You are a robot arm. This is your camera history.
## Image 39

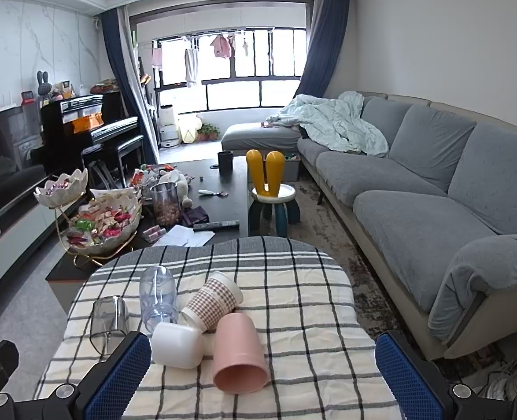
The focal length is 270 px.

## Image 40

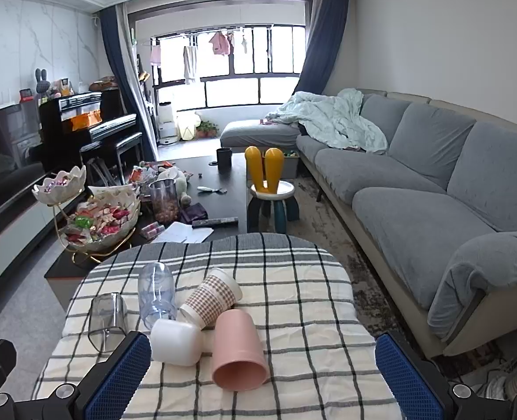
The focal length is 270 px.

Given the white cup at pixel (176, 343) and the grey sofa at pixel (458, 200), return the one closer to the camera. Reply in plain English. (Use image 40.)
The nearer one is the white cup.
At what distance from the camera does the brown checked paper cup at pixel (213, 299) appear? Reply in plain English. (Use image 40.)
That's 0.40m.
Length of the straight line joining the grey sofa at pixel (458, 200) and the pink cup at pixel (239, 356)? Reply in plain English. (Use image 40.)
Best guess: 1.33m.
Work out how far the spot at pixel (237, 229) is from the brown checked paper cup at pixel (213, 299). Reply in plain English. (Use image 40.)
It comes to 0.46m.
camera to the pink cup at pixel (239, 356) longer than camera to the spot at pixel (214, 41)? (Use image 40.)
no
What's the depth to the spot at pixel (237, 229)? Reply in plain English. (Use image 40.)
I'd estimate 0.86m.
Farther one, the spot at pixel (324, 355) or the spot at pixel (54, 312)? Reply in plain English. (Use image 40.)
The spot at pixel (54, 312) is the more distant one.
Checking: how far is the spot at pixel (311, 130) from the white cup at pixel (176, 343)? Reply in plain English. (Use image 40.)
Close to 2.13m.
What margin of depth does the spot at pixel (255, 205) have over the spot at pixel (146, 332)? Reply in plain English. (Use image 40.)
By about 1.17m.
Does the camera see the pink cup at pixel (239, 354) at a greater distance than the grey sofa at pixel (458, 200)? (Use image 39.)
no
